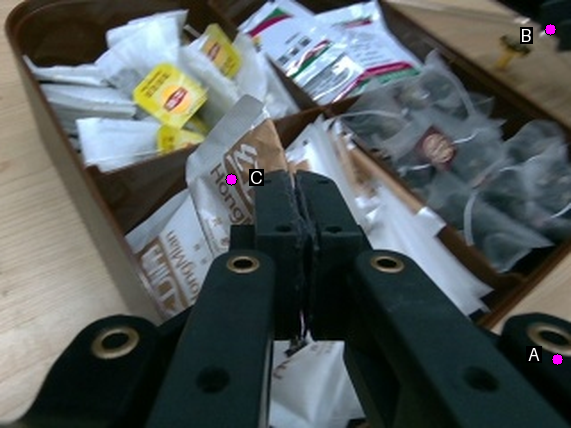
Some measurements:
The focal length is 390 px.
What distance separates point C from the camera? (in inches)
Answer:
5.3 inches
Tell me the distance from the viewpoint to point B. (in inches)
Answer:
14.0 inches
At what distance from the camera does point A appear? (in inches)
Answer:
2.3 inches
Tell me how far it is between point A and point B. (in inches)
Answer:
15.9 inches
